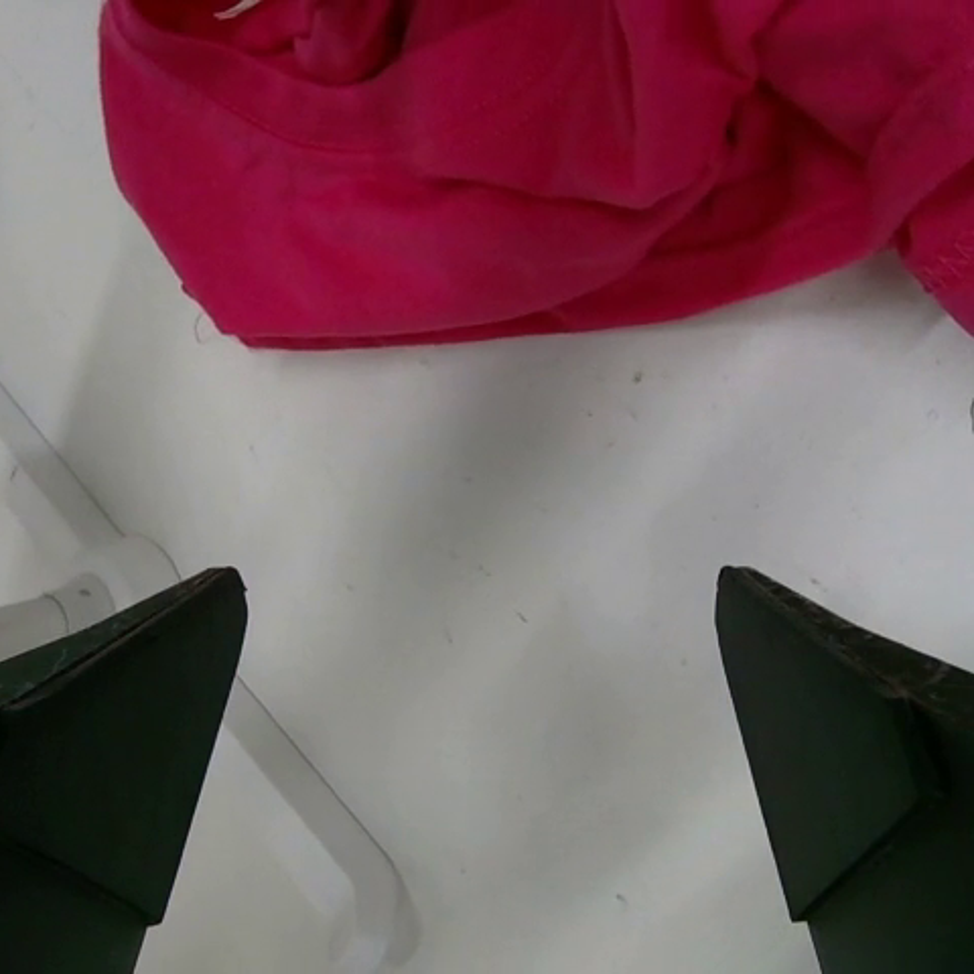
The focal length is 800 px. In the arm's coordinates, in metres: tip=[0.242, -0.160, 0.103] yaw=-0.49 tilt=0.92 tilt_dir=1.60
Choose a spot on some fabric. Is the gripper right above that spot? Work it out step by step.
Fabric: pixel (374, 171)
Spot straight below the gripper: (660, 521)
Gap right in the image ≈ -0.068 m
Gap up in the image ≈ 0.098 m
Image right, in the arm's axes = (cos(yaw), sin(yaw)) = (cos(-0.49), sin(-0.49)) = (0.882, -0.471)
Image up, in the arm's axes = (-sin(yaw), cos(yaw)) = (0.471, 0.882)
Move = gap right × image right + gap up × image up = -0.068 × (0.882, -0.471) + 0.098 × (0.471, 0.882) = (-0.014, 0.118) m
New position = tip + move = (0.242, -0.160) + (-0.014, 0.118) = (0.228, -0.042) m
Length of the move = √((-0.014)² + 0.118²) = 0.119 m
Lined up (within 0.02 m)? 0.119 ≥ 0.02, so no
